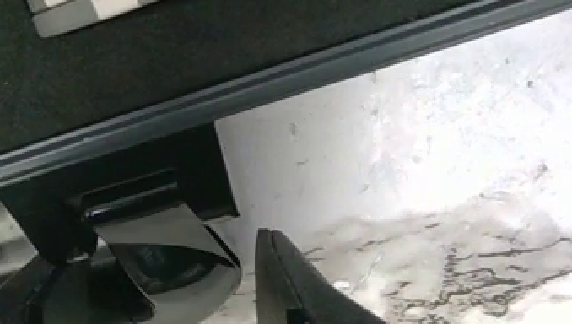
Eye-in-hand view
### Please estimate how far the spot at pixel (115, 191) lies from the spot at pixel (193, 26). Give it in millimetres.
about 32 mm

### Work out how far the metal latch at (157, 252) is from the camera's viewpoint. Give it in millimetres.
about 128 mm

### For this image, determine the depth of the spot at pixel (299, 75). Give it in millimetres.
about 102 mm

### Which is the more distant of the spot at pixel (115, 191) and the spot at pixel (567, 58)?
the spot at pixel (567, 58)

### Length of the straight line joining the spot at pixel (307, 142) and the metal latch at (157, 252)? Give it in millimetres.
about 48 mm

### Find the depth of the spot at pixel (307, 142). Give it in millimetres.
about 161 mm

